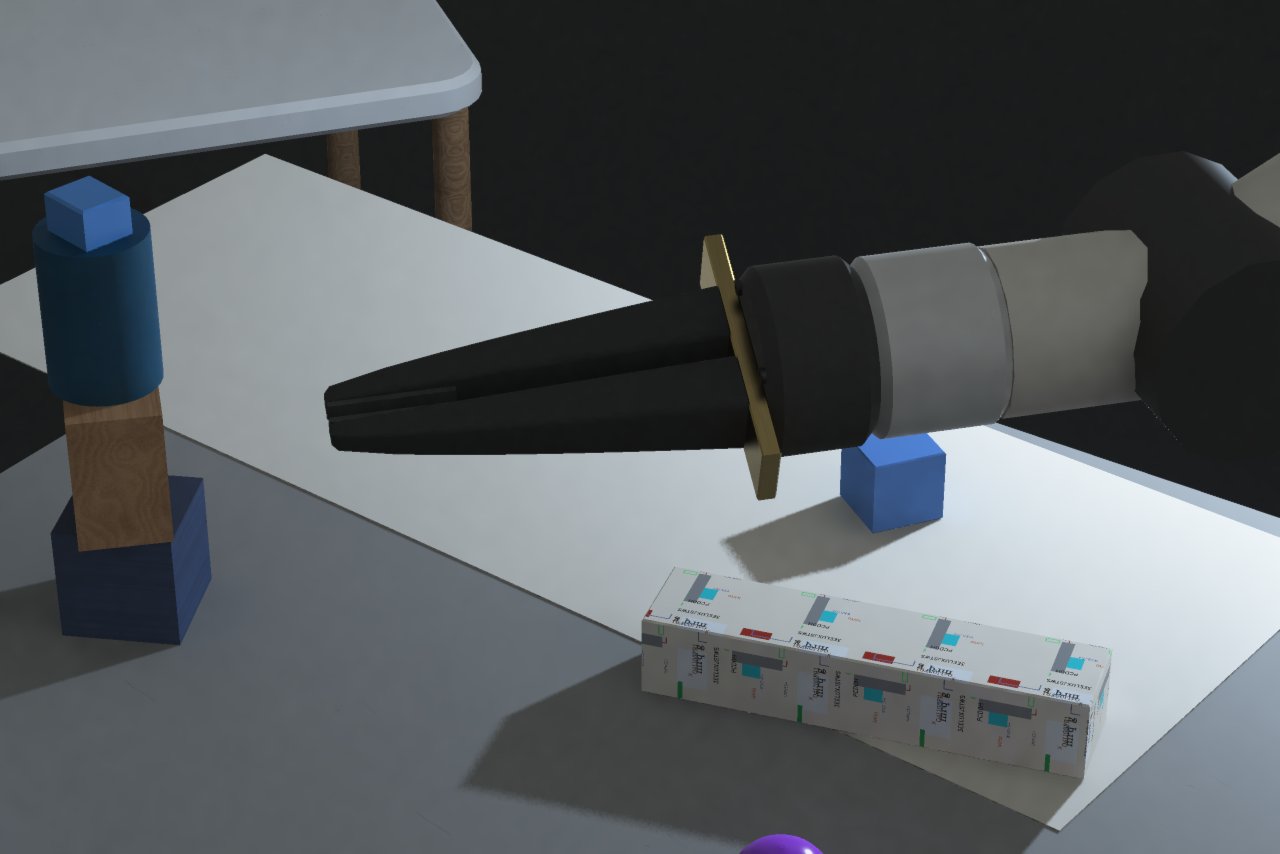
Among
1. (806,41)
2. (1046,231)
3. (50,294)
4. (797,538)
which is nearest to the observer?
(50,294)

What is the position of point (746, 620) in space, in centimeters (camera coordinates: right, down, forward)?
(4.5, 8.2, 135.9)

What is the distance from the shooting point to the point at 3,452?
2.82 meters

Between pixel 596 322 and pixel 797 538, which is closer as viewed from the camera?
pixel 596 322

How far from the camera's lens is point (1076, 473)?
153.2cm

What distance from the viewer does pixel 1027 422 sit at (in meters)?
2.86

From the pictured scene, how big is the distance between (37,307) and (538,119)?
175.8 centimetres

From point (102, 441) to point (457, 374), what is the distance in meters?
0.42

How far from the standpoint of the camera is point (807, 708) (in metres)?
1.35

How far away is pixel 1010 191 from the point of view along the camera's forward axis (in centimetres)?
325.3

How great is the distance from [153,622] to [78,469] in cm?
8.8

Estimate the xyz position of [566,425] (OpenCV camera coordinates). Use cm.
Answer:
(-2.2, 0.0, 95.7)

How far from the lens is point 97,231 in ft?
4.34

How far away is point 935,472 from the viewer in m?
1.48

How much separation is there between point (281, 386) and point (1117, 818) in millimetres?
512

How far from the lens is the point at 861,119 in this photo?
339.9 centimetres
